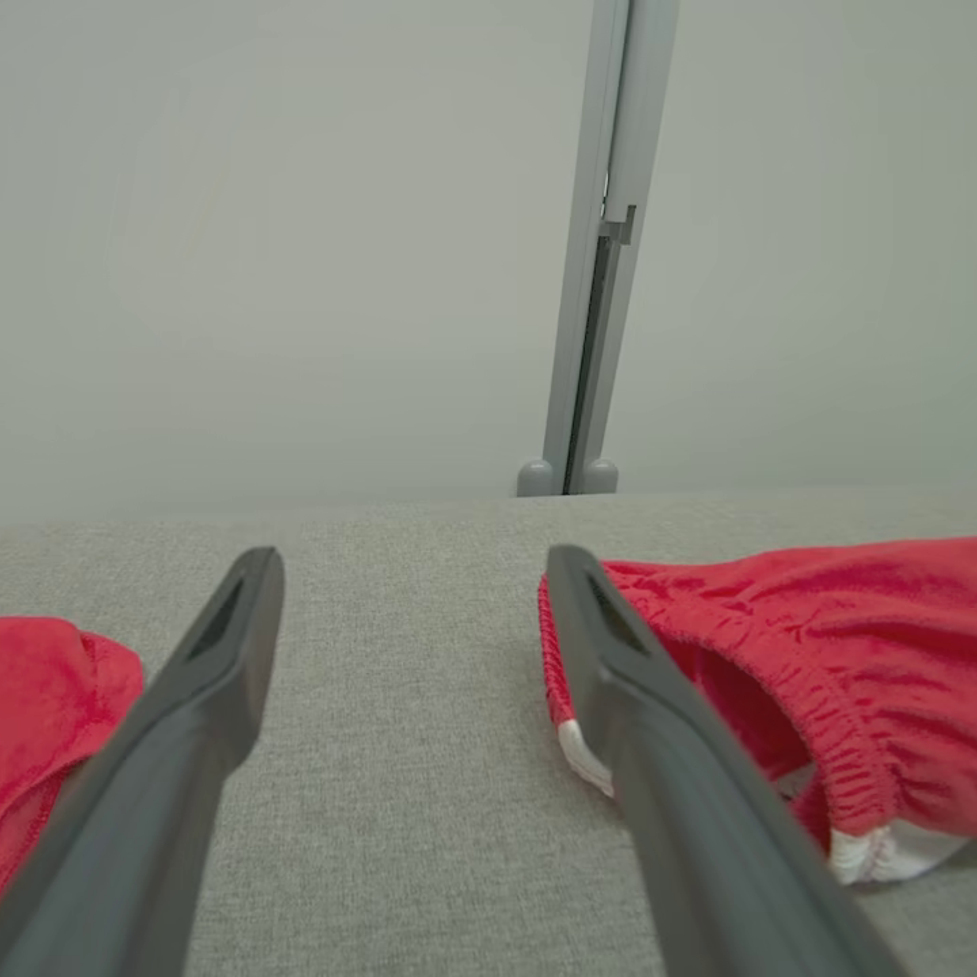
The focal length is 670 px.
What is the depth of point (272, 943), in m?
0.174
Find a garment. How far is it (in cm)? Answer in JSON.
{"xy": [969, 687], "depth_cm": 18.0}
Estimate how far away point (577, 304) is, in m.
0.667
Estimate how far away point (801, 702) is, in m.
0.178
